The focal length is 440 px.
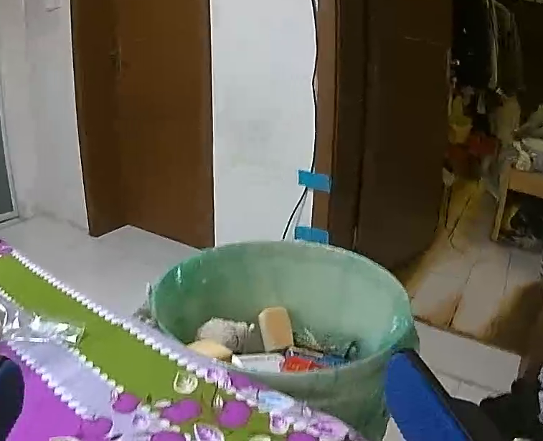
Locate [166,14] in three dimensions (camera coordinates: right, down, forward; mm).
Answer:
(-455, -953, 1825)

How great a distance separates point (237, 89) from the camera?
59.56 inches

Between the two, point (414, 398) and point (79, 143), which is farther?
point (79, 143)

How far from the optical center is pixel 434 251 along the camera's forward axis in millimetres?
2273

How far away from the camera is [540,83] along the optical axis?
369.3 centimetres

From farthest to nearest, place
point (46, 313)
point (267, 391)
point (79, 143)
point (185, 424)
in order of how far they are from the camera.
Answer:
point (79, 143) → point (46, 313) → point (267, 391) → point (185, 424)

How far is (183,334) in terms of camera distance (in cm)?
43.0

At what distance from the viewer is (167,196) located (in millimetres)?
2188

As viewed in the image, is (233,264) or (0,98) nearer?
(233,264)

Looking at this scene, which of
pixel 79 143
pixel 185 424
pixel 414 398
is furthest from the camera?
pixel 79 143

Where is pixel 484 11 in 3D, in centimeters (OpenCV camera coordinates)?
(126.8, -119.6, 212.1)

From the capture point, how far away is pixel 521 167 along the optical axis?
227.1 cm

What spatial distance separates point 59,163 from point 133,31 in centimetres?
88.4

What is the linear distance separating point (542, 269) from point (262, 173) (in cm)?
169.3

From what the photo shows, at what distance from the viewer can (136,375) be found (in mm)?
266

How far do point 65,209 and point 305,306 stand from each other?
2.25m

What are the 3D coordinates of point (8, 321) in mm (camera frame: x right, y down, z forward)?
(-212, 82, 305)

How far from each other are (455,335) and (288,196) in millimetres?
841

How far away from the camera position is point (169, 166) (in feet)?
6.92

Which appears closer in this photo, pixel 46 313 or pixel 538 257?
pixel 46 313

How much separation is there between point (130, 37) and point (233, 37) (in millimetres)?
820

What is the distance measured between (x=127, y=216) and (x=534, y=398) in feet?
7.17

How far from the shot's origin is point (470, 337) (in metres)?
1.55
